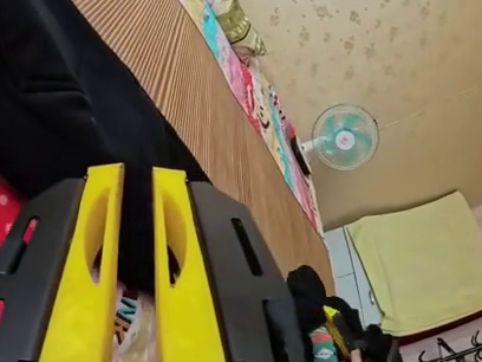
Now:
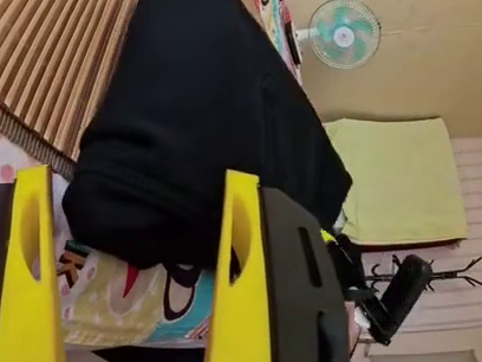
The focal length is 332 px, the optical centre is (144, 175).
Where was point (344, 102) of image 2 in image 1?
[359, 201]
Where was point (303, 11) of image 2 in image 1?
[304, 124]
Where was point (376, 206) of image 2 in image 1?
[412, 293]
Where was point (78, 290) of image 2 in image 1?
[124, 348]
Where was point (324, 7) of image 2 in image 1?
[322, 117]
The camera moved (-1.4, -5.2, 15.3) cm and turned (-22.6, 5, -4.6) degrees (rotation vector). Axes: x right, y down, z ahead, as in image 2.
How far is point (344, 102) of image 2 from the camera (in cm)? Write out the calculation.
Same point in image 1: (359, 201)
Lens distortion: too large to triangulate
Depth by eye: about 292.4 cm
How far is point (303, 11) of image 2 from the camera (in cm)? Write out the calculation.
Same point in image 1: (304, 124)
Lens distortion: too large to triangulate
Depth by eye: about 220.5 cm
